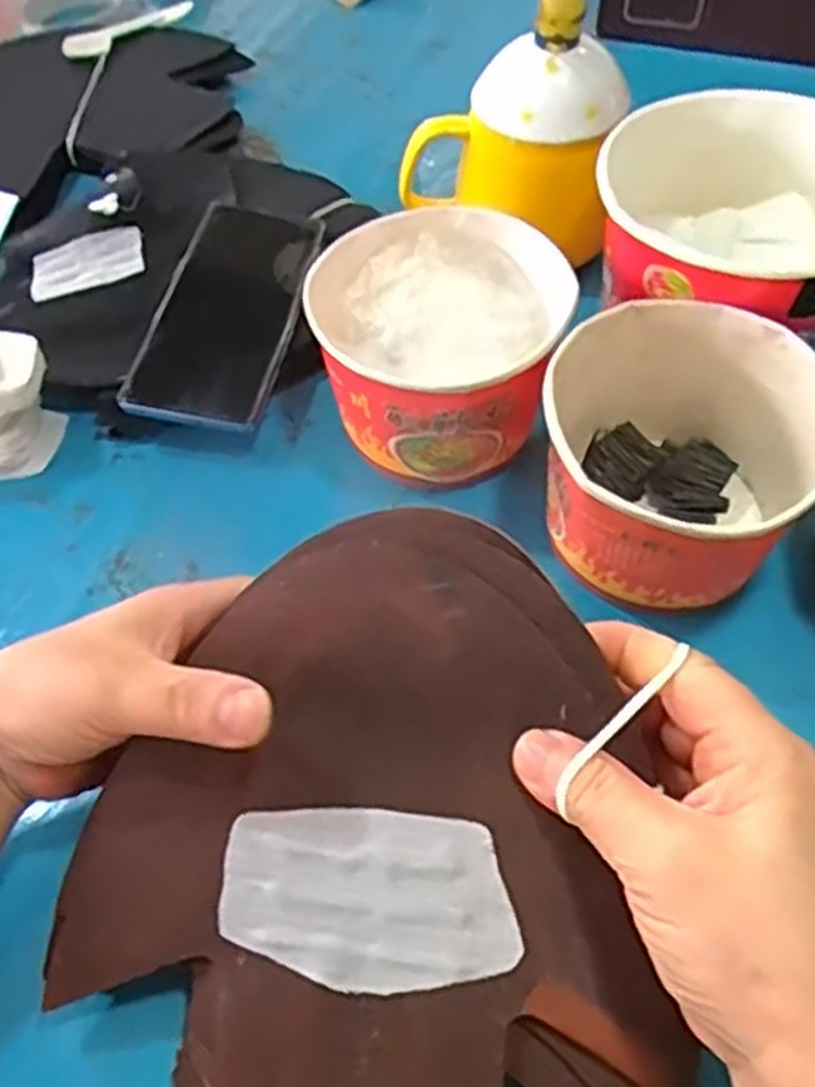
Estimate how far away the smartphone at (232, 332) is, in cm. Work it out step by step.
Opposite edges: (260, 210), (180, 424)
Physical size across the line of sight: about 12.6 cm
Size in pixels = sqrt((260 - 180)^2 + (424 - 210)^2) = 228 px
Focal length: about 920 px
Depth = focal length * physical size / size in pixels = 920 * 12.6 / 228 = 50.8 cm
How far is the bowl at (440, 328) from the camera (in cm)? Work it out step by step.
Opposite edges: (444, 205), (444, 486)
Physical size across the line of sight: about 13.8 cm
Size in pixels = 486 - 205 = 281 px
Depth = focal length * physical size / size in pixels = 920 * 13.8 / 281 = 45.2 cm
